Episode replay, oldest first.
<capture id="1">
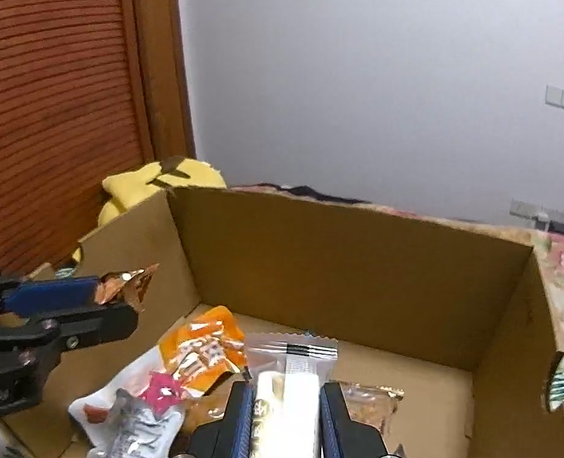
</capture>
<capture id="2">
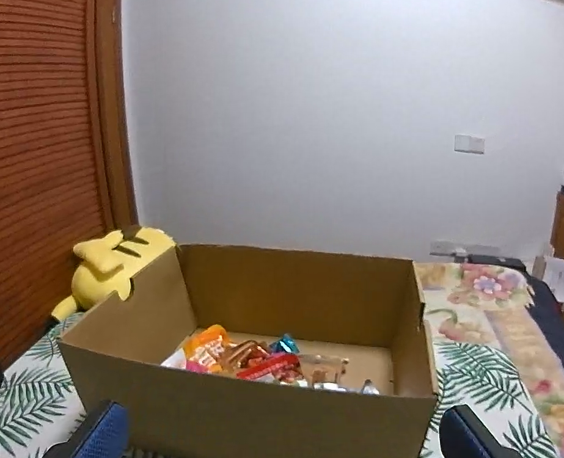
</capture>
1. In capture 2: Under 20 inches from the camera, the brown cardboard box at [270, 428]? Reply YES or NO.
YES
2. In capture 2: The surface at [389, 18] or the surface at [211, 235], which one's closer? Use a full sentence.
Depth-wise, of the surface at [211, 235] and the surface at [389, 18], the nearer is the surface at [389, 18].
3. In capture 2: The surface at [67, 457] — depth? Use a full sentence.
From where the picture was taken, the surface at [67, 457] is about 2.6 inches away.
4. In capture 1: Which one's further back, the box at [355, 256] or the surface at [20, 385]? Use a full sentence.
Depth comparison of the box at [355, 256] and the surface at [20, 385]: the farther is the box at [355, 256].
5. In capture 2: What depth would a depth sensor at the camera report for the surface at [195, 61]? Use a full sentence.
Relative to the camera, the surface at [195, 61] sits at a depth of 78.2 inches.
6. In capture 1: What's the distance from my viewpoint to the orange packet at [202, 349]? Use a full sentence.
The orange packet at [202, 349] is at a depth of 11.3 inches.
